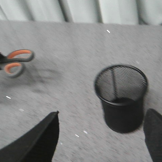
How far sideways must you move the gripper to be aligned with the scissors at (14, 60), in centimeters? Tell me briefly.
Something like 19.3 centimeters left.
Operator question: is the bucket at (121, 96) to the gripper's left in this view? Write 1 for yes and 0 for no.
0
Report the distance the bucket at (121, 96) lies ahead of the fingertips along the gripper's heading. Use centimeters. Tell me briefly.
Estimated 21.3 centimeters.
